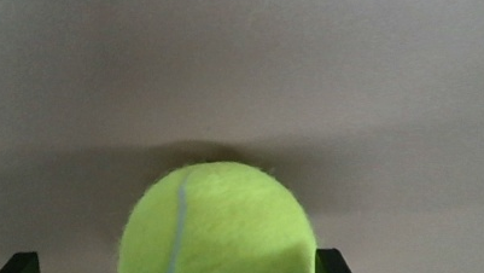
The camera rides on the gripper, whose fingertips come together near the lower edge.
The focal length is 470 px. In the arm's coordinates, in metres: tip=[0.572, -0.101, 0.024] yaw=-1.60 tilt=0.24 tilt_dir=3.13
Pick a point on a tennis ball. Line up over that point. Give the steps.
Tennis ball: pixel (215, 263)
Spot straight below the gripper: (178, 260)
Offset right in the picture ≈ 0.012 m
Offset up in the picture ≈ 0.022 m
Picture right, in the arm's axes = (cos(yaw), sin(yaw)) = (cos(-1.60), sin(-1.60)) = (-0.029, -1.000)
Picture up, in the arm's axes = (-sin(yaw), cos(yaw)) = (1.000, -0.029)
Move = offset right · picture right + offset up · picture up = 0.012 · (-0.029, -1.000) + 0.022 · (1.000, -0.029) = (0.022, -0.013) m
Target = tip + move = (0.572, -0.101) + (0.022, -0.013) = (0.594, -0.114) m
Length of the move = √(0.022² + (-0.013)²) = 0.026 m
Lined up before the move (within 0.02 m)? 0.026 ≥ 0.02, so no
